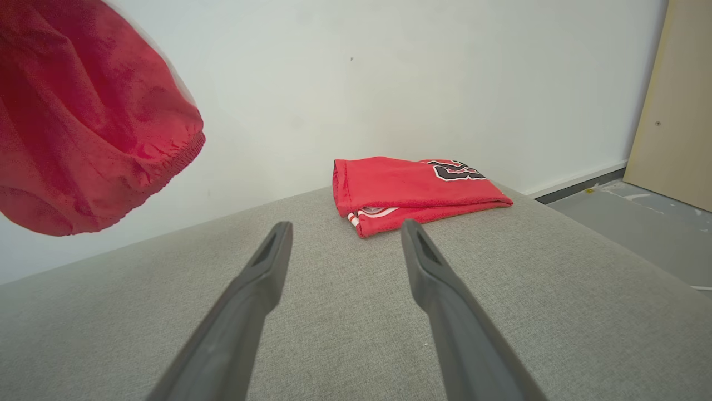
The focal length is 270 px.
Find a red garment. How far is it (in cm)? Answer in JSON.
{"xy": [389, 190], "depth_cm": 36.4}
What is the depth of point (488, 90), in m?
0.670
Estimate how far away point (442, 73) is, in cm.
62.6
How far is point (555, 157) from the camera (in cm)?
81.8
